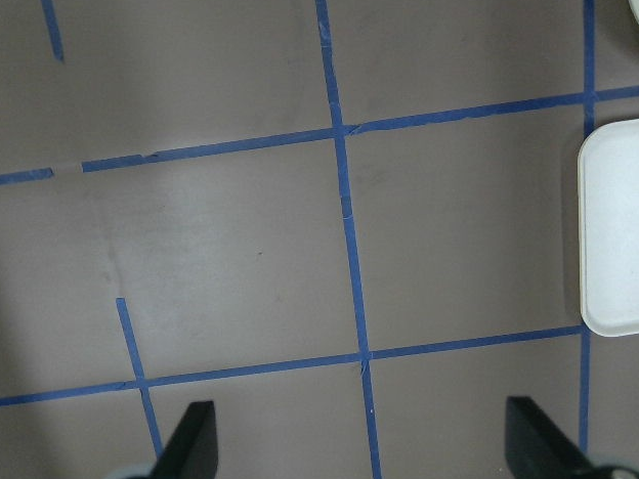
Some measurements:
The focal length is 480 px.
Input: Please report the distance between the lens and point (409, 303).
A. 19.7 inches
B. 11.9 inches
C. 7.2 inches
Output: A.
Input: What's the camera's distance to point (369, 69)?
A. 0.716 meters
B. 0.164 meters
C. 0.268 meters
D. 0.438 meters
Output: D.
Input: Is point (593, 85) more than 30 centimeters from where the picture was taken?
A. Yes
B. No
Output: A.
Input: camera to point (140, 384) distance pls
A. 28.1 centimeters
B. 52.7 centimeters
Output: B.
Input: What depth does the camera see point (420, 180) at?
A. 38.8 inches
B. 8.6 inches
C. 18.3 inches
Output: C.
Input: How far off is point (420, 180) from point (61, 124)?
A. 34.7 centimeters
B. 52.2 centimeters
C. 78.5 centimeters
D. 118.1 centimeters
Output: A.
